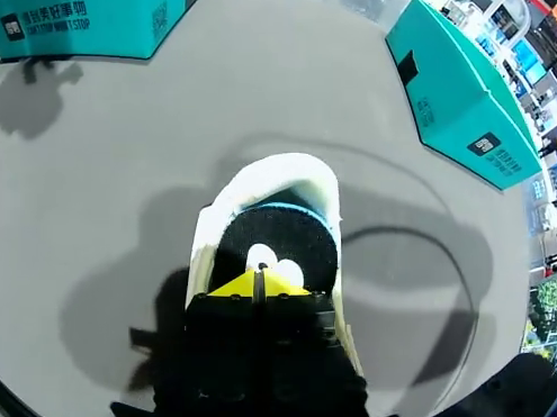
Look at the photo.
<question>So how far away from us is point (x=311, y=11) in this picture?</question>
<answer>About 34.3 cm.</answer>
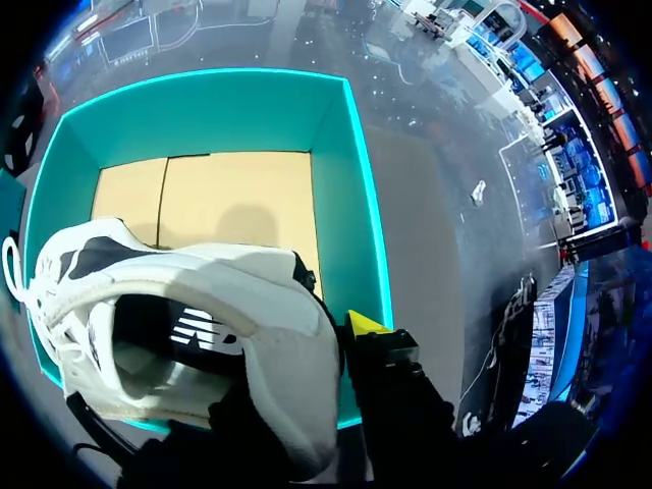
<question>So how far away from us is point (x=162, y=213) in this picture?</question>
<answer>About 21.4 cm.</answer>
